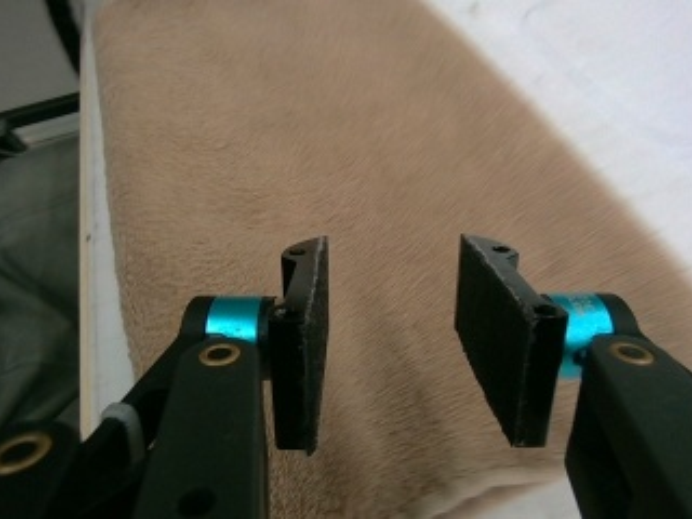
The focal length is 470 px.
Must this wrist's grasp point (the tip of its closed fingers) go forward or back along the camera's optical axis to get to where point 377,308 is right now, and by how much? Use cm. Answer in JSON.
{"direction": "forward", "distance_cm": 7.6}

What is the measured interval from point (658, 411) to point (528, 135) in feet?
0.666

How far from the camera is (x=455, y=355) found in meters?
0.174

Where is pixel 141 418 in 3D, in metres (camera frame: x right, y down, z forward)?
(-0.029, 0.022, 0.066)

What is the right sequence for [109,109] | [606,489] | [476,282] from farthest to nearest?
[109,109], [476,282], [606,489]

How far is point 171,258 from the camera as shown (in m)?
0.210

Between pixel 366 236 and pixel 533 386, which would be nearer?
pixel 533 386

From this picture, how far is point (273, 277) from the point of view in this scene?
0.659 feet

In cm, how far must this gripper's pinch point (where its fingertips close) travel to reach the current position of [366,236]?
9.9

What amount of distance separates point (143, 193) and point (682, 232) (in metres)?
0.245

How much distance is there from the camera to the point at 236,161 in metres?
0.244

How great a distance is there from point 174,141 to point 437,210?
148 mm

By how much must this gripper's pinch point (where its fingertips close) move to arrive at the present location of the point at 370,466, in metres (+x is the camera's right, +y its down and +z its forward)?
(0.000, 0.062, 0.042)

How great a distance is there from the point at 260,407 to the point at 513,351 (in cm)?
4.5

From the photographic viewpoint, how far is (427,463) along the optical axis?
0.153m

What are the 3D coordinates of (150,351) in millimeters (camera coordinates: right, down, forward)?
(-78, 37, 186)

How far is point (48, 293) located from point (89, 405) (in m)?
0.169

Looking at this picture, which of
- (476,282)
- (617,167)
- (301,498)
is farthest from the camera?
(617,167)

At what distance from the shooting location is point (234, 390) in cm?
6.1

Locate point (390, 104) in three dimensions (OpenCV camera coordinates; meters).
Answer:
(0.024, -0.085, 0.259)

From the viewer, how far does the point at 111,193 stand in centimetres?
23.8

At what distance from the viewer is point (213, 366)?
0.217ft

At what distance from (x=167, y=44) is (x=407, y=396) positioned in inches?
10.98

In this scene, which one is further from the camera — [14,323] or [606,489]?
[14,323]

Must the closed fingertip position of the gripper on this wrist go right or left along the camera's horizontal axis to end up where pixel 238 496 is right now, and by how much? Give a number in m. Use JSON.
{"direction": "left", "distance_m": 0.019}

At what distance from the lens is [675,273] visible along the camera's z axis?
0.603ft

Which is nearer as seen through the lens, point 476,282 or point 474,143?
point 476,282
